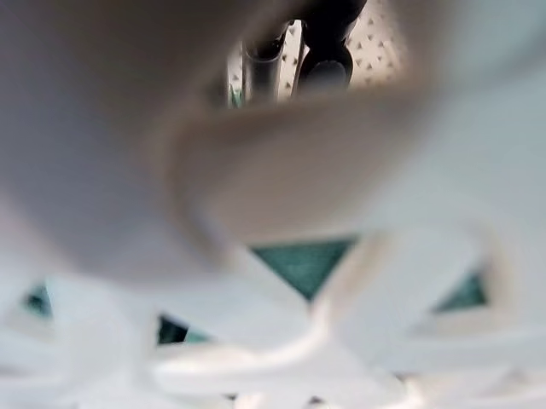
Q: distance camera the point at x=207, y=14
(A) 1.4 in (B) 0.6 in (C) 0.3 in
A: A
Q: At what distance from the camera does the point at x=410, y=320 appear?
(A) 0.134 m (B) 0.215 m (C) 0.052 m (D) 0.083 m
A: C
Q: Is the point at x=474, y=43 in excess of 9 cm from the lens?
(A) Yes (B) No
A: B
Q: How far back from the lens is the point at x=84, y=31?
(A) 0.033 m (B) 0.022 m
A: A
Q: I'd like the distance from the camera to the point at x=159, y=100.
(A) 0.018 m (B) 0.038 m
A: B
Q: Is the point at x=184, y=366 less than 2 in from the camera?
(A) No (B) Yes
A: A
